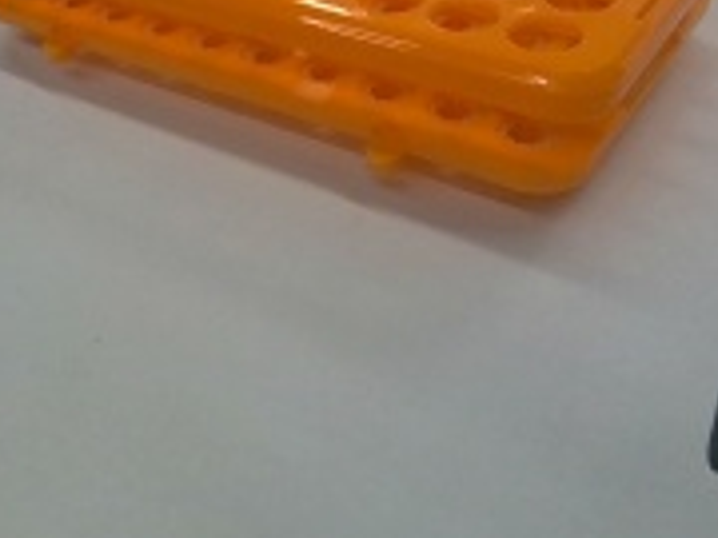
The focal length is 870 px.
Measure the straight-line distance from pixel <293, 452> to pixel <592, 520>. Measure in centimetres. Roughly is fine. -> 7 cm
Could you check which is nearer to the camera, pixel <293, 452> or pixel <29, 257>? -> pixel <293, 452>
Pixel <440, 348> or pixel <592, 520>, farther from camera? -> pixel <440, 348>
